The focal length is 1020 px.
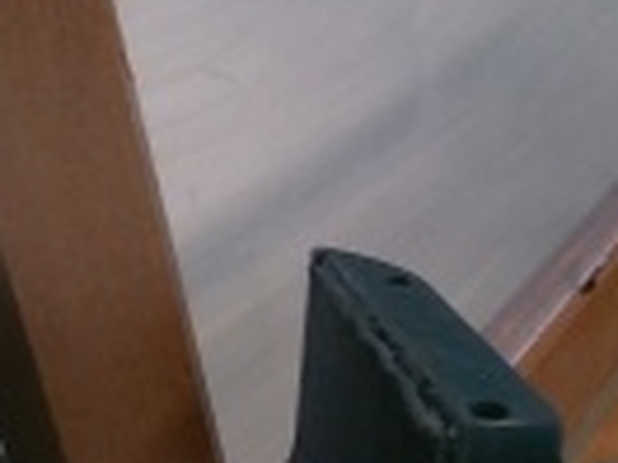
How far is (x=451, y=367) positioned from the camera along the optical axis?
81 millimetres

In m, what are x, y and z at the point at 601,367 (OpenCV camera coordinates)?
(0.049, 0.024, 0.193)

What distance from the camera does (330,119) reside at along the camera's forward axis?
0.12 m

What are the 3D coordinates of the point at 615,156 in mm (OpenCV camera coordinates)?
(54, -14, 208)

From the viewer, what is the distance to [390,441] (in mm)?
81

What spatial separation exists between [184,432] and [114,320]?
0.01 meters

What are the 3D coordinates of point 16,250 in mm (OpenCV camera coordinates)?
(-20, 1, 69)

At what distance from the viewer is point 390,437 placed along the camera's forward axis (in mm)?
81

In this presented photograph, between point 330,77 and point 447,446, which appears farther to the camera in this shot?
point 330,77

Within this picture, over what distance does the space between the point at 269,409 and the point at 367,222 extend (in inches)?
1.27

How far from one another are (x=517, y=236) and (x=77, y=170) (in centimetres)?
11.5

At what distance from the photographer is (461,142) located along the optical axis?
0.520 ft

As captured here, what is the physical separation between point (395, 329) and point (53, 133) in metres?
0.03

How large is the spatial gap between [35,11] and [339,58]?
0.193 feet

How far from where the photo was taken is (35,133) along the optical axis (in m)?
0.07

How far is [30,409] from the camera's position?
0.07 m

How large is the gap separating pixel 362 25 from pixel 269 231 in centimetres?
3.2

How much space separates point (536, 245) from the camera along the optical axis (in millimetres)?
181

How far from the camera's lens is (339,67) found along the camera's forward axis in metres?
0.12
